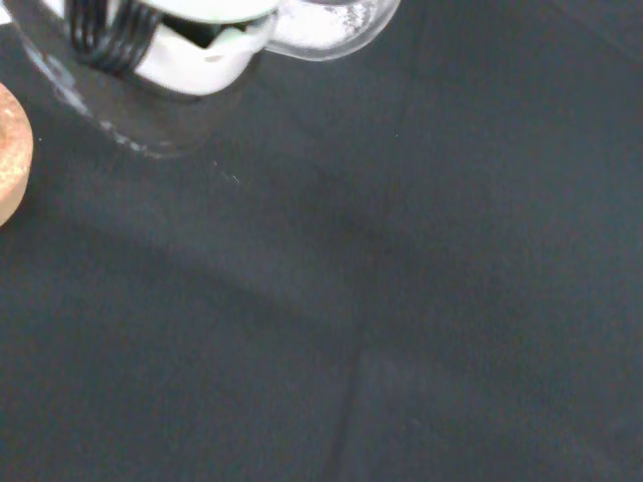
Could you estimate how far the surface at <361, 211> is from the camera?
A) 38 centimeters
B) 62 centimeters
A) 38 centimeters
How far does the camera sit from the surface at <401, 51>?
A) 46 centimeters
B) 24 centimeters
C) 86 centimeters
D) 161 centimeters
A) 46 centimeters
Need the closer of the surface at <129, 259> and the surface at <7, 171> to the camera.
A) the surface at <7, 171>
B) the surface at <129, 259>
A) the surface at <7, 171>
What's the depth of the surface at <412, 452> in this frame?
A) 62 centimeters
B) 115 centimeters
C) 33 centimeters
D) 18 centimeters
C) 33 centimeters
Need depth of the surface at <277, 202> from the camera.
A) 22 centimeters
B) 35 centimeters
C) 57 centimeters
D) 14 centimeters
B) 35 centimeters
